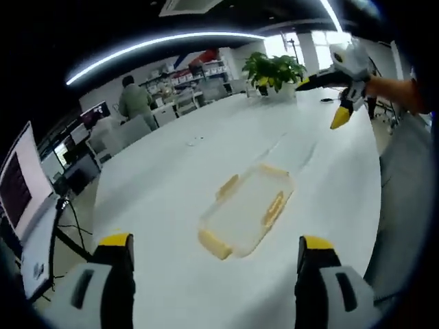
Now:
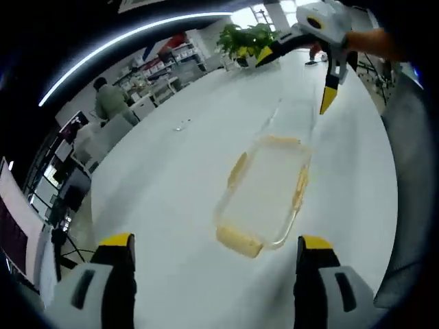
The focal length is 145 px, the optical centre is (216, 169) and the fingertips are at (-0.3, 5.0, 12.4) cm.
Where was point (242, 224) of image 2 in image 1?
[220, 231]
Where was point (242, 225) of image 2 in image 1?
[220, 232]
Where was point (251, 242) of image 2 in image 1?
[222, 245]
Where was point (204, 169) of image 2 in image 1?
[202, 183]
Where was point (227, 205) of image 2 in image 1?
[212, 214]
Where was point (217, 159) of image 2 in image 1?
[215, 176]
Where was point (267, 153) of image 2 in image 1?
[257, 178]
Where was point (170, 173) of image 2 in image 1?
[174, 180]
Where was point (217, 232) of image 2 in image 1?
[198, 234]
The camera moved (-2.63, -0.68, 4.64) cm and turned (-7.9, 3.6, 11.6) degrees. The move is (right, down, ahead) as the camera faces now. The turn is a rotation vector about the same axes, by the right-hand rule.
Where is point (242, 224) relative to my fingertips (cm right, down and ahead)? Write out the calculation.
Same point in image 1: (220, 231)
Lens distortion: small
Corrected for the turn = (220, 231) rotated by (7.9, -3.6, -11.6) degrees = (221, 208)
Shift in x = 221 - 242 = -21 px
Pixels from centre = 221 - 216 = 5 px
Depth = (focal length × move right - pixels from centre × move ahead) / shift = (145 × (-2.63) - 5 × 4.64) / (-21) = (-381.35 - 23.2) / (-21) = -404.55 / (-21) = 19.3 cm
Right of the camera ≈ 3.7 cm
Down from the camera ≈ 7.7 cm
From the fingertips = (right, down, depth) - fingertips = (3.7, 7.7, 19.3) - (-0.3, 5.0, 12.4) = (4.0, 2.7, 6.9) cm
Between the fingers? no
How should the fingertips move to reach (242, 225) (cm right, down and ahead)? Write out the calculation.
Same point in image 1: (220, 232)
Lens distortion: small
Corrected for the turn = (220, 232) rotated by (7.9, -3.6, -11.6) degrees = (221, 208)
Shift in x = 221 - 242 = -21 px
Pixels from centre = 221 - 216 = 5 px
Depth = (focal length × move right - pixels from centre × move ahead) / shift = (145 × (-2.63) - 5 × 4.64) / (-21) = (-381.35 - 23.2) / (-21) = -404.55 / (-21) = 19.3 cm
Right of the camera ≈ 3.6 cm
Down from the camera ≈ 7.8 cm
From the fingertips = (right, down, depth) - fingertips = (3.6, 7.8, 19.3) - (-0.3, 5.0, 12.4) = (3.9, 2.8, 6.9) cm
Between the fingers? no
